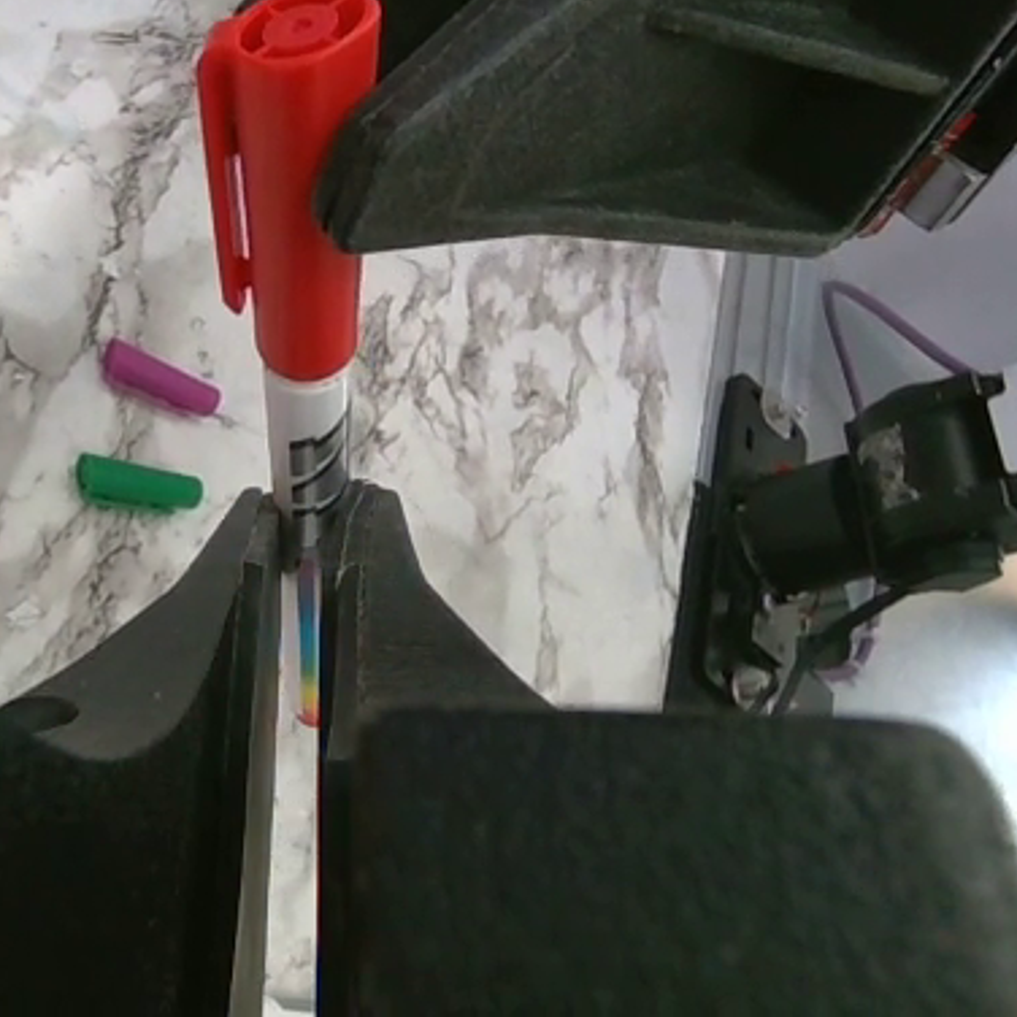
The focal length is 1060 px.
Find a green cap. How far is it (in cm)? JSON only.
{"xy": [112, 482], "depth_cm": 32.5}
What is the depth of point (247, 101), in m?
0.09
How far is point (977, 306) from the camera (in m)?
0.77
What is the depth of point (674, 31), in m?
0.10
